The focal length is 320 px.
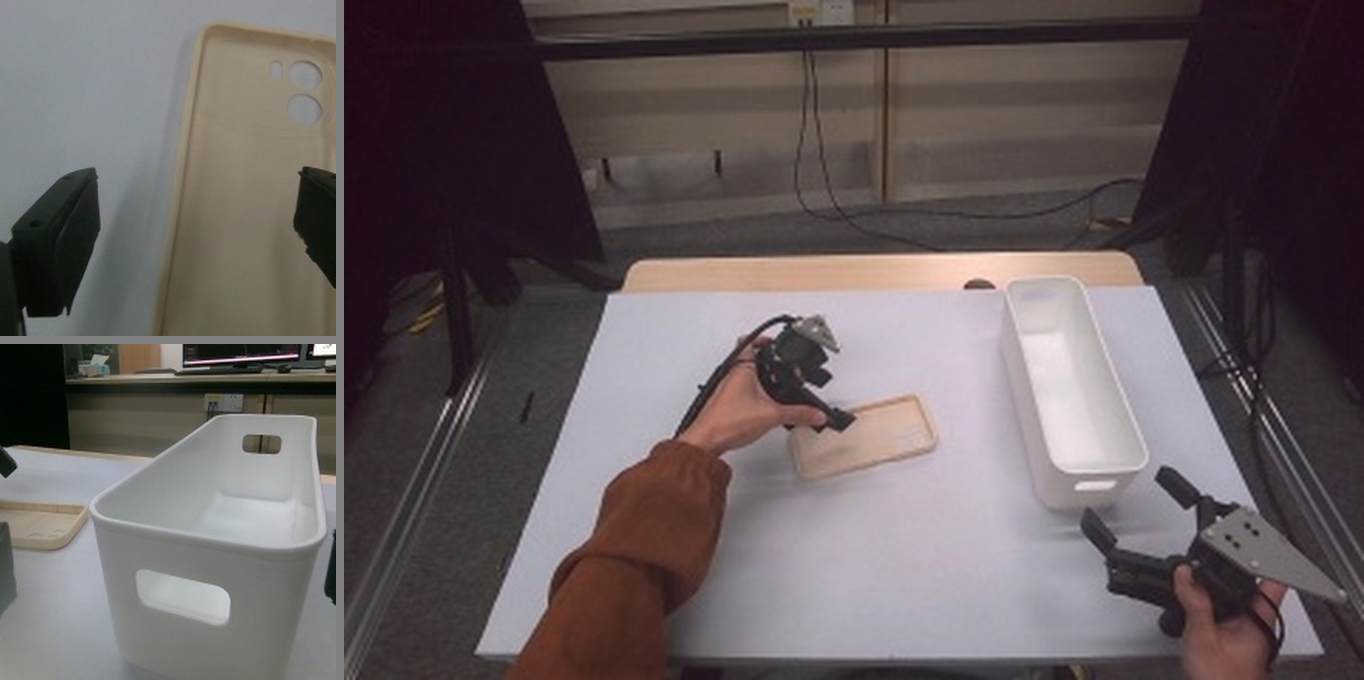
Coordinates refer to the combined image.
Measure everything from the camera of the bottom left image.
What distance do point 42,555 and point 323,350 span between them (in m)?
1.706

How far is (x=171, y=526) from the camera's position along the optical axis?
0.849ft

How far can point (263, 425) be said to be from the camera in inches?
13.97

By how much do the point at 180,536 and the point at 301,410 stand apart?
147.1 cm

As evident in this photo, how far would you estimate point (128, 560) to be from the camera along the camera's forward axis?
0.139 meters

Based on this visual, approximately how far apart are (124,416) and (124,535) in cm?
166.6

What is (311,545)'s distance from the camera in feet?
0.371

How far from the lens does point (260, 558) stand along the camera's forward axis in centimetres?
11.5

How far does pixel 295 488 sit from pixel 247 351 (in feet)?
5.106

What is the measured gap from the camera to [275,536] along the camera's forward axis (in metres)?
0.309

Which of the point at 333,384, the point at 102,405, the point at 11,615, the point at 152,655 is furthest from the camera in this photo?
the point at 102,405

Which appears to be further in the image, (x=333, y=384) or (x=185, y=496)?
(x=333, y=384)

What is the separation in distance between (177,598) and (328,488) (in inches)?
10.89

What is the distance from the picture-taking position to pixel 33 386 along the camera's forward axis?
141.8cm

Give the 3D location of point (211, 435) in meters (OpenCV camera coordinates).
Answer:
(0.044, -0.078, 0.335)

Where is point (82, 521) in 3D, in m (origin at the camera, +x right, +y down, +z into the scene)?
(-0.091, 0.010, 0.335)

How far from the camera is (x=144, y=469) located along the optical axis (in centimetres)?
19.5

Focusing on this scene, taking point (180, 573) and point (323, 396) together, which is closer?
point (180, 573)

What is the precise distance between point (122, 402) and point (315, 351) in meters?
0.948

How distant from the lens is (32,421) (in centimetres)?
150.4

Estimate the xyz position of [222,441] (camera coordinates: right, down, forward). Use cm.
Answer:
(5.9, -7.8, 36.5)

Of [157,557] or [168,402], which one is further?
[168,402]

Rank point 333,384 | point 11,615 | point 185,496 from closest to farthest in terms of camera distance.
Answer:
point 11,615 → point 185,496 → point 333,384
